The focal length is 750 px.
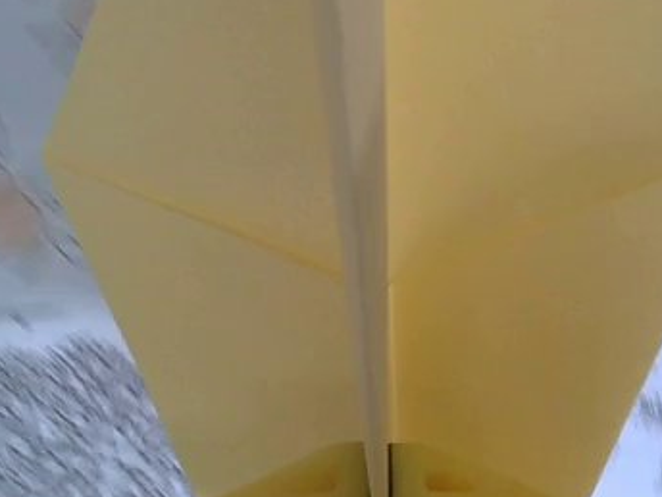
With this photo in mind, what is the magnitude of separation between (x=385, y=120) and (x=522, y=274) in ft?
0.079

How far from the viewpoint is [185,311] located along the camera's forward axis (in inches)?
3.80

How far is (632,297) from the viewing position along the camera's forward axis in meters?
0.088

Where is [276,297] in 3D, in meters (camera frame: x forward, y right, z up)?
(0.092, -0.007, -0.006)

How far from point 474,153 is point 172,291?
0.042 m

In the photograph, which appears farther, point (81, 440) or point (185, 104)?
point (81, 440)

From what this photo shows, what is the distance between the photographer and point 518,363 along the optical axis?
0.088 meters

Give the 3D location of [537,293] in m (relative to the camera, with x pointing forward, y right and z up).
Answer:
(0.086, 0.024, -0.005)

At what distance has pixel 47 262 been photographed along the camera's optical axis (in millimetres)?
147

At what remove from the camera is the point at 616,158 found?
0.278 ft

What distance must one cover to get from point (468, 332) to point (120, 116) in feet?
0.173

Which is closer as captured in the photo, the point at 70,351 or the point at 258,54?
the point at 258,54

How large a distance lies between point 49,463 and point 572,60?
12.4 cm

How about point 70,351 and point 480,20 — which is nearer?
point 480,20

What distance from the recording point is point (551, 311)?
0.284 feet

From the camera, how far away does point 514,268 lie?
8.6 cm

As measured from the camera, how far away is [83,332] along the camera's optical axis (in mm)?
149

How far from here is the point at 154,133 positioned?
9.7 cm

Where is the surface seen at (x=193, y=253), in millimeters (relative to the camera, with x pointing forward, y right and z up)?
(95, -17, -1)
